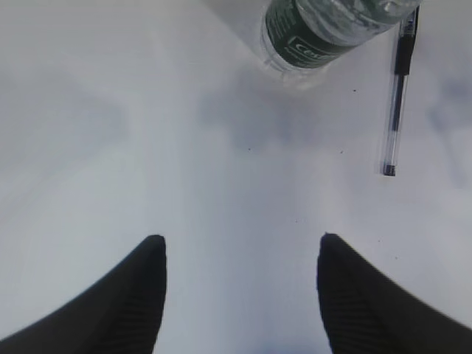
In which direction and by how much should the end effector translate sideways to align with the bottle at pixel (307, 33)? 3.7 centimetres to the right, approximately.
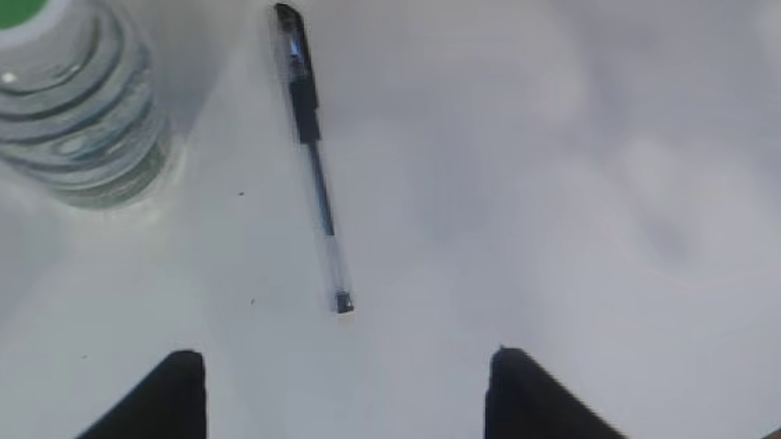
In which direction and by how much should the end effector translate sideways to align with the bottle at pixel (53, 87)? 7.3 centimetres to the left, approximately.
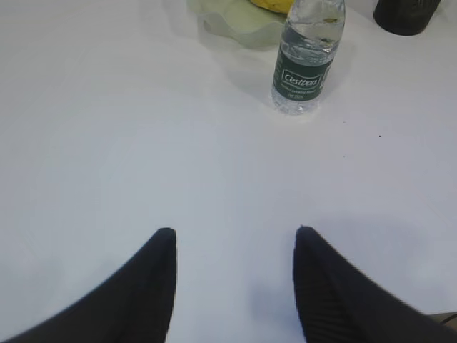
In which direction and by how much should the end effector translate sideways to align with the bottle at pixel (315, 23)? 7.8 centimetres to the right, approximately.
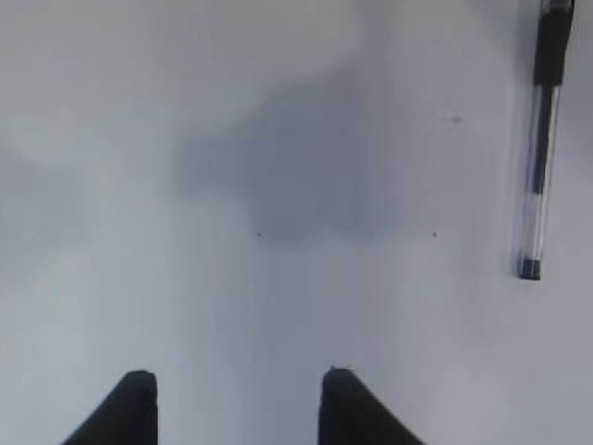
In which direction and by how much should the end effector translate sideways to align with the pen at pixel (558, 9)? 13.7 centimetres to the right, approximately.
